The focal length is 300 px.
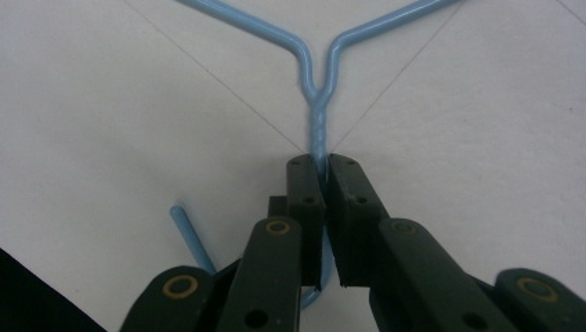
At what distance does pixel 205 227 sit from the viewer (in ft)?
0.378

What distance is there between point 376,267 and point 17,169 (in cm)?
13.6

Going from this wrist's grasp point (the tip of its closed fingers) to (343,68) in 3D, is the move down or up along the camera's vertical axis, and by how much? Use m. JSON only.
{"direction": "up", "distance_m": 0.042}

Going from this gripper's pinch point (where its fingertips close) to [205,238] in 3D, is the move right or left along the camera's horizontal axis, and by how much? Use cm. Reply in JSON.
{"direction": "left", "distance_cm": 4.2}

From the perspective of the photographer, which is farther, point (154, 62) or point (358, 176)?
point (154, 62)

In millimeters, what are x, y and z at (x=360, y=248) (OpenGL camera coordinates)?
(16, -20, -71)

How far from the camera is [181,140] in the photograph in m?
0.111

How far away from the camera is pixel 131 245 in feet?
0.386

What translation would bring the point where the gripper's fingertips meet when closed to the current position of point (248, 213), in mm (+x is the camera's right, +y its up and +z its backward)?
(-26, -10, -1)

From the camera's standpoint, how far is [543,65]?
0.331ft

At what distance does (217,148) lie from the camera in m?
0.111

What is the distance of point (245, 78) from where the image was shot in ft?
0.351

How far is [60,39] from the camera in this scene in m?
0.109

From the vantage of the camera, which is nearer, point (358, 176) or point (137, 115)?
point (358, 176)

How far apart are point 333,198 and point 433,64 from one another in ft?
0.200

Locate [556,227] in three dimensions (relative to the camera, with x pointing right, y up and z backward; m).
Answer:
(0.095, -0.022, -0.107)

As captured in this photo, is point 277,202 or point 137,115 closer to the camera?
point 277,202

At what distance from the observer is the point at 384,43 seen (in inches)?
4.06

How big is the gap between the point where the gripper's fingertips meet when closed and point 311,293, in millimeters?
41

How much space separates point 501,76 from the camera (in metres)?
0.102

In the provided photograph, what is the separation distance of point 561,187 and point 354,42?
89 mm

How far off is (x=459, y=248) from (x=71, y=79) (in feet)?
0.514

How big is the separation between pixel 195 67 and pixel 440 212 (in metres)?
0.103

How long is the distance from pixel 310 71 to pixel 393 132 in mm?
36

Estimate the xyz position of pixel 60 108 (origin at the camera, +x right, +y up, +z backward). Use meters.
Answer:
(-0.087, 0.022, -0.112)
